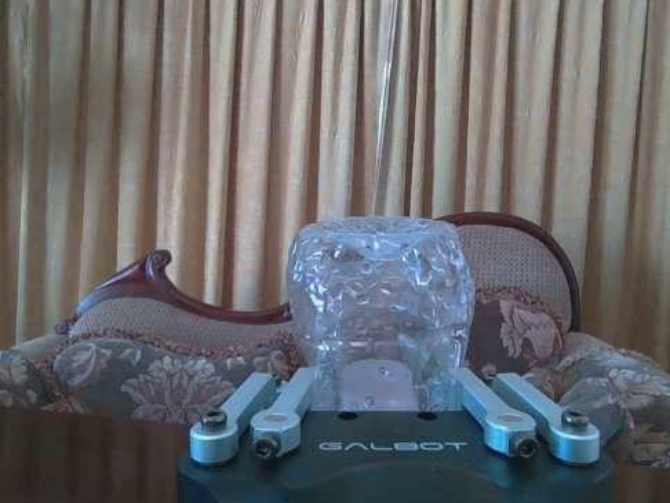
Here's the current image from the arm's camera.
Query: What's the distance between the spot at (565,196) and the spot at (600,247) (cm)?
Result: 25.5 cm.
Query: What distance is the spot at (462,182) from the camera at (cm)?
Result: 227.6 cm.
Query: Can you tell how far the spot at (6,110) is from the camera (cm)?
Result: 239.6 cm.
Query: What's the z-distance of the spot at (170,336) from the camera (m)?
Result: 1.677 m.
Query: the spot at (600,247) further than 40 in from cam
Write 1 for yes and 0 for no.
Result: 1
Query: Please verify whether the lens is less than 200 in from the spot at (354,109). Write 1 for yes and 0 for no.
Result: 1
